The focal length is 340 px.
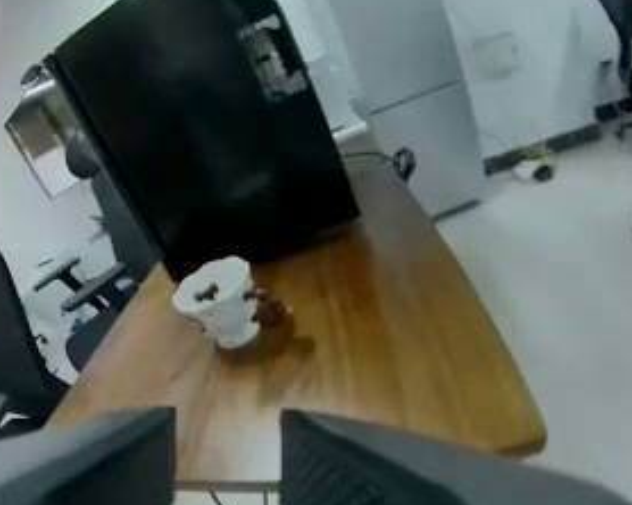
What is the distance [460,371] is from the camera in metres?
0.297

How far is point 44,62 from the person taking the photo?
39.3 centimetres

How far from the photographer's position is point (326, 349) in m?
0.373

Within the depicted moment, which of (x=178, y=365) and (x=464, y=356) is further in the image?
(x=178, y=365)

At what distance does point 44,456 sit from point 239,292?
0.331 m

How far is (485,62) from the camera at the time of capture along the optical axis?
5.861ft

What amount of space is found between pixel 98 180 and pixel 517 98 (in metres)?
2.277

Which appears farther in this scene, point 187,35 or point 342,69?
point 342,69

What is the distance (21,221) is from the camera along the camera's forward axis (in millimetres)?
2370

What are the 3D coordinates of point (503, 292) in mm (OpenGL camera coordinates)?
(738, -153, -1324)

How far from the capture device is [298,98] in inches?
18.22

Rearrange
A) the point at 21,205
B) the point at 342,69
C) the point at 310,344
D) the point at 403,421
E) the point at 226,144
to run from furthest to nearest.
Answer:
1. the point at 21,205
2. the point at 342,69
3. the point at 226,144
4. the point at 310,344
5. the point at 403,421

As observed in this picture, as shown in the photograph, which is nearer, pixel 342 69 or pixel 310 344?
pixel 310 344

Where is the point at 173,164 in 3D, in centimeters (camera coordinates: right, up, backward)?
(-22.0, 14.1, -49.8)

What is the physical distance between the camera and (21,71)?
179.8cm

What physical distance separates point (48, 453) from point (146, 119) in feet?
1.696

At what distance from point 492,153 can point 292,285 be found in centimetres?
198.4

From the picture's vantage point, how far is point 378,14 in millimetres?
1392

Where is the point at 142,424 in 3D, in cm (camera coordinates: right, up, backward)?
(-4.4, -4.7, -7.8)

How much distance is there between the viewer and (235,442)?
29.8cm

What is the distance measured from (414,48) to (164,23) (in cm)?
142.2

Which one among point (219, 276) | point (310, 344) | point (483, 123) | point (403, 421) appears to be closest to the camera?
point (403, 421)

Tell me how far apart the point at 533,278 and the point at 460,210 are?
667mm
